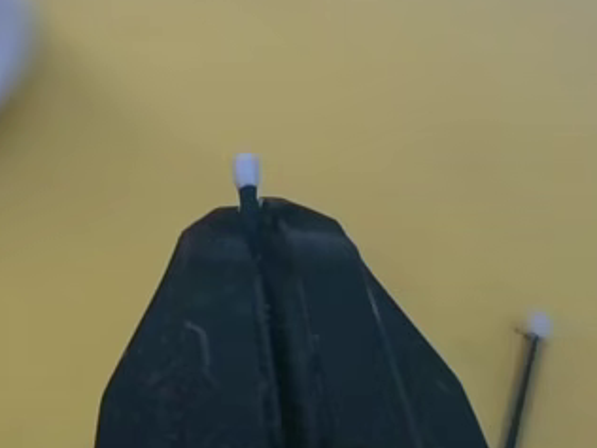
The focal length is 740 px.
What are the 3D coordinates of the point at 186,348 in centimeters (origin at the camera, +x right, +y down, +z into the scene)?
(-1.0, 1.1, 6.8)

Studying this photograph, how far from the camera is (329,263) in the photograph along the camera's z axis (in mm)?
78

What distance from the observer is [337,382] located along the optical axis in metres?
0.066

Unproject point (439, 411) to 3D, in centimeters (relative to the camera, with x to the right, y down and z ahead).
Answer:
(1.2, 1.6, 6.7)

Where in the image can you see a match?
(246, 176)

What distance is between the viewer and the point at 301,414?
0.065m

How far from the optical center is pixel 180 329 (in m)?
0.070

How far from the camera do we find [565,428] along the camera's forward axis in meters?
0.166

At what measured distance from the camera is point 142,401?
0.211ft

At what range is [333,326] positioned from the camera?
7.0cm

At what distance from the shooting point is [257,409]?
0.206 ft
